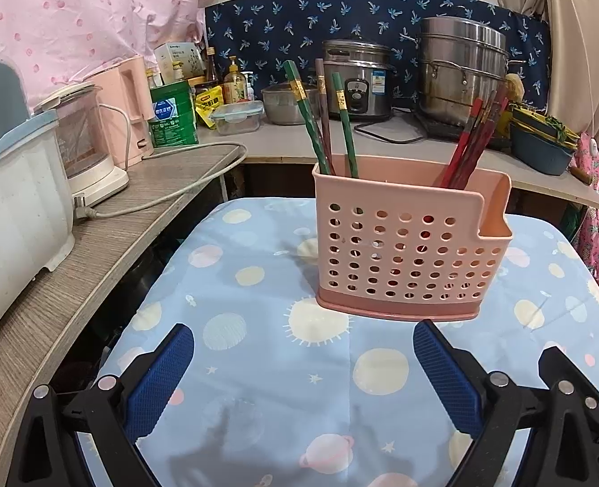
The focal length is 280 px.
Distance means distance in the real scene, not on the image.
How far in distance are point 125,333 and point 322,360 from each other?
225 millimetres

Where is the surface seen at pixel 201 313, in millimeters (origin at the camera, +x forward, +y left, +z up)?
(284, 108, -77)

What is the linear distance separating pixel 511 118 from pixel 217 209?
0.83 m

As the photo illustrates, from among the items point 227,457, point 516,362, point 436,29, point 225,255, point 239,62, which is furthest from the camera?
point 239,62

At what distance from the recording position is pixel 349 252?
0.781 feet

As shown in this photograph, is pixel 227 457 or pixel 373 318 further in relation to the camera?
pixel 373 318

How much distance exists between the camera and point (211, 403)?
0.661 ft

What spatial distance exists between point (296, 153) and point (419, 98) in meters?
0.48

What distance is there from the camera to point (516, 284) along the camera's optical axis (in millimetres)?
275

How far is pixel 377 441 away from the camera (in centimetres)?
16.9

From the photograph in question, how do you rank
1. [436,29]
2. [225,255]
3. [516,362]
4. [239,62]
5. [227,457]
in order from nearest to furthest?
1. [227,457]
2. [516,362]
3. [225,255]
4. [436,29]
5. [239,62]

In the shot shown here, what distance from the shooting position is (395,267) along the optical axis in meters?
0.23

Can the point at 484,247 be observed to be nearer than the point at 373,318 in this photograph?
Yes

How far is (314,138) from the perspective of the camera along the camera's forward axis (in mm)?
220

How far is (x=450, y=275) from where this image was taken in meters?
0.23

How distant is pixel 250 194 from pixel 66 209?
1.697 ft

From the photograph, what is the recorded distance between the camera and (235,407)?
0.20 m

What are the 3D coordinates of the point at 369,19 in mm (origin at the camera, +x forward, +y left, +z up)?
(741, -255, 824)

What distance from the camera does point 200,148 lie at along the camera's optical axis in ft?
1.83

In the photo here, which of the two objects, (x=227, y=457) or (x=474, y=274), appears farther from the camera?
(x=474, y=274)

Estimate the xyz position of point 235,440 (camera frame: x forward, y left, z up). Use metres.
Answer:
(0.176, 0.052, -0.158)

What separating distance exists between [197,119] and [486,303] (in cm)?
94.7

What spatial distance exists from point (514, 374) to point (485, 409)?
0.725ft
